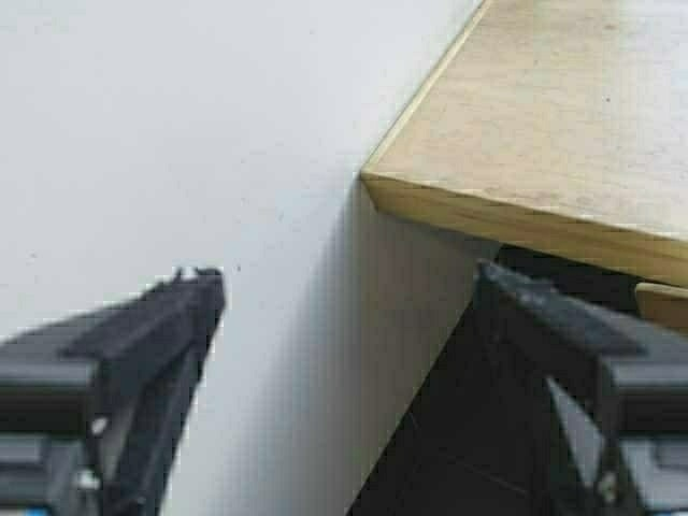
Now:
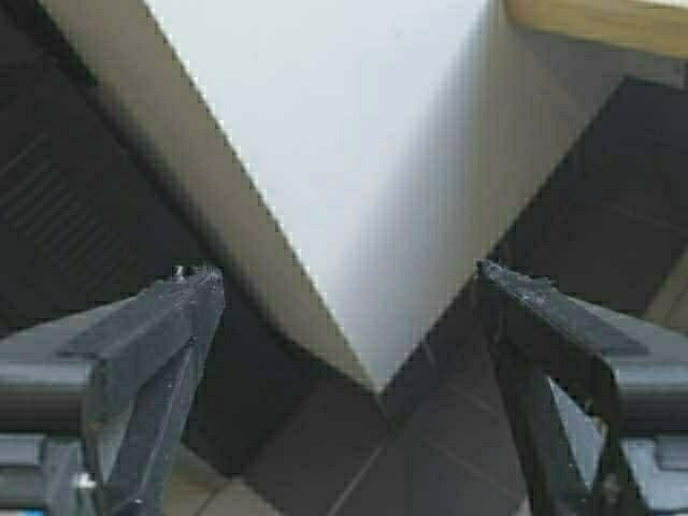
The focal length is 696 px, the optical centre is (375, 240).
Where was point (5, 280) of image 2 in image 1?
out of view
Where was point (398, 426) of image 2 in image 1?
out of view
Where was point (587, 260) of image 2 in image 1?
[498, 420]
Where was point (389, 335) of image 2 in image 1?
out of view
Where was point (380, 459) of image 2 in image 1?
out of view
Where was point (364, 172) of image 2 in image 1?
[205, 425]
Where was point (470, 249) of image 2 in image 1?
[362, 444]
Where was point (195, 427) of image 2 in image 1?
out of view
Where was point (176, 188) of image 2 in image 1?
out of view
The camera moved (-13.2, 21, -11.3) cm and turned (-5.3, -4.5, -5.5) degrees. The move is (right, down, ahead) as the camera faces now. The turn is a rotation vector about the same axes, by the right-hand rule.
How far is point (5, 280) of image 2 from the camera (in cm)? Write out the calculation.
Same point in image 1: out of view, so can't triangulate
Estimated depth ≈ 85.4 cm
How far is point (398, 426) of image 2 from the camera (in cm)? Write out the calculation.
Same point in image 1: out of view, so can't triangulate
Estimated depth ≈ 135.0 cm
